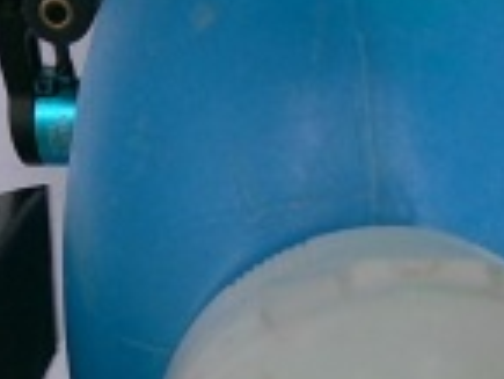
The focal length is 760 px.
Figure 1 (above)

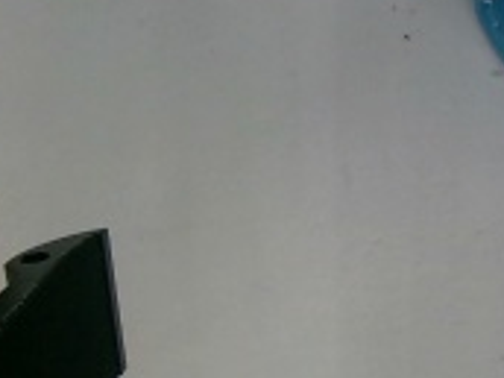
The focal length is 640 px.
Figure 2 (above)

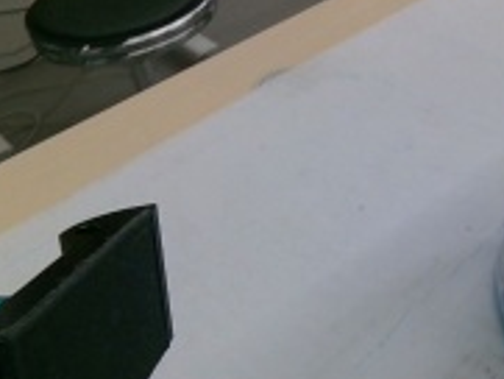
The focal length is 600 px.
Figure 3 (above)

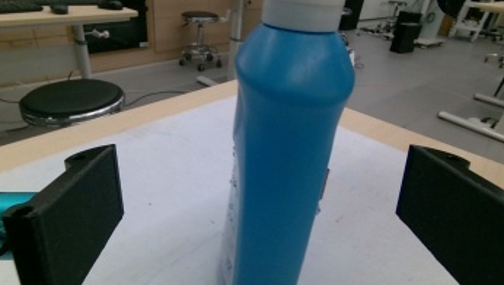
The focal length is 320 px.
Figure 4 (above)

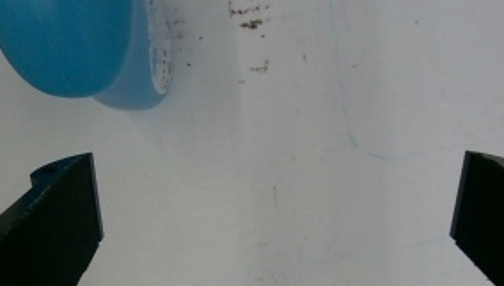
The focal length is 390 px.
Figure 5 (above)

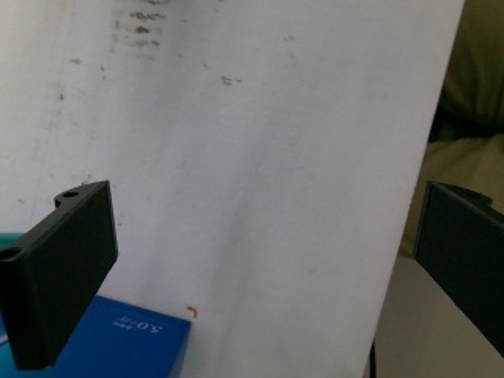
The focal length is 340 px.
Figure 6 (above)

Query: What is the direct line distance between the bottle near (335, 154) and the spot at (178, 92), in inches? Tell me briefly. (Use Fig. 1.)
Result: Roughly 0.6 inches in a straight line.
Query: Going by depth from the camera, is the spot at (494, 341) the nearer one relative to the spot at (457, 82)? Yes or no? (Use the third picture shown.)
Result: yes
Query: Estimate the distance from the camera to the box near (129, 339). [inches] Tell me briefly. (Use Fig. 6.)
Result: Maybe 9.3 inches.
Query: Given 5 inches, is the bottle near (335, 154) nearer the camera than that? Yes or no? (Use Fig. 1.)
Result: yes
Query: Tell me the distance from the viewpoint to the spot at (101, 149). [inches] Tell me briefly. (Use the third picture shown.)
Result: About 17.3 inches from the camera.
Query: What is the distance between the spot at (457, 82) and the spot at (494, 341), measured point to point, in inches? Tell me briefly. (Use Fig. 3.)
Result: ~8.3 inches
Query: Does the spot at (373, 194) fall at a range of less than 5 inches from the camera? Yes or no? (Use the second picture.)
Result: no
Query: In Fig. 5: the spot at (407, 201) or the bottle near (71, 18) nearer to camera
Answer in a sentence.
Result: It's the bottle near (71, 18).
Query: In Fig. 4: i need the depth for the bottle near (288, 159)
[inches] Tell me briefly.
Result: Looks like 5.2 inches.
